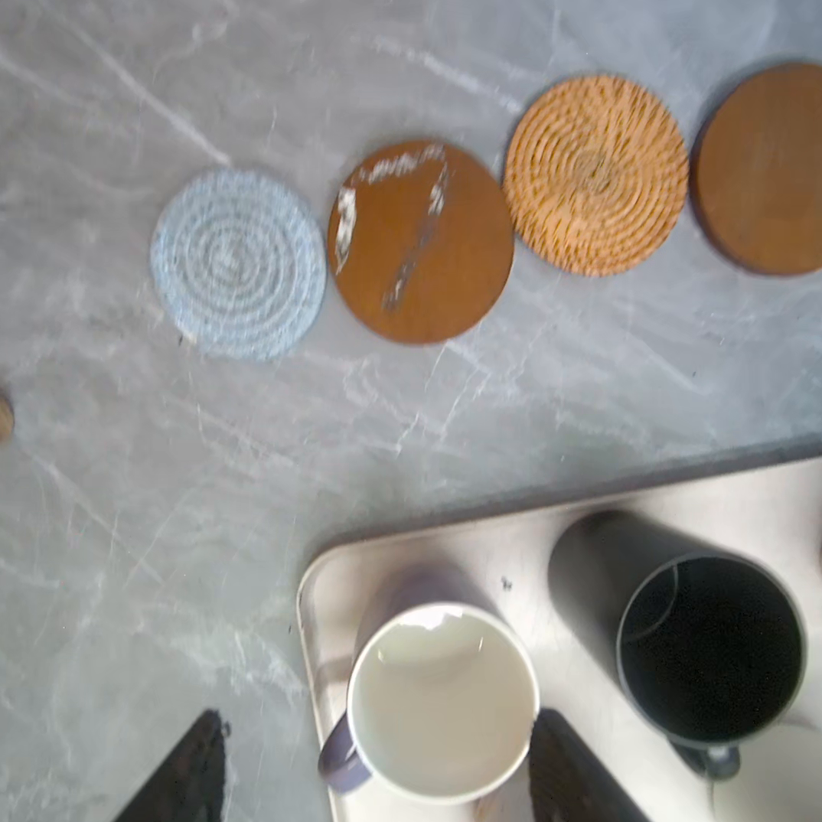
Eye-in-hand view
Is the glossy brown coaster at x=421, y=241 right of the claw? yes
Determine whether a 0.16 m forward translation of the gripper moves the fingertips beyond the point level with the glossy brown coaster at x=421, y=241. no
